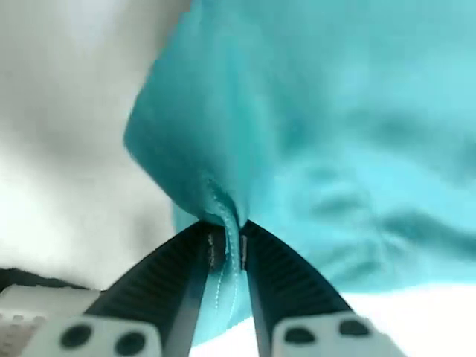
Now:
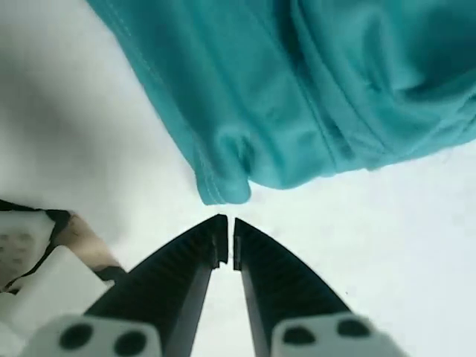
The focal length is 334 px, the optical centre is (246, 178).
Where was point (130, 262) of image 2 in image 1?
hidden
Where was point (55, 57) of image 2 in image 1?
[124, 155]
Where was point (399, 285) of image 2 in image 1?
out of view
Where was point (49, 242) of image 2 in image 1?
hidden
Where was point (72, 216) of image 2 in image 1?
hidden
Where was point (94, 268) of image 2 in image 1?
hidden
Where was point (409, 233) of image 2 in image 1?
[465, 320]
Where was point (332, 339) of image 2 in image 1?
on the gripper
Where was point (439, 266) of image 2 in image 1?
out of view
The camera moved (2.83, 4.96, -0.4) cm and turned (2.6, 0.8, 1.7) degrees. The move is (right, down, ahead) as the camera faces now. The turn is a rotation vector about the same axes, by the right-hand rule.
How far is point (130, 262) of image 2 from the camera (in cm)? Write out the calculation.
Match in image 1: hidden, so can't triangulate
Depth by eye ~ 18.9 cm
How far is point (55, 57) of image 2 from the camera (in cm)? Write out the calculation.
Match in image 1: (124, 155)
Lens distortion: small
With the camera's turn undone = (124, 155) rotated by (-2.6, -0.8, -1.7) degrees = (119, 174)
Shift in y = 174 - 57 = 117 px
Pixels from centre = 174 - 178 = -4 px
Depth = (focal length * move down - pixels from centre * move ahead) / shift = (334 * 4.96 - (-4) * (-0.4)) / 117 = (1656.64 - 1.6) / 117 = 1655.04 / 117 = 14.1 cm
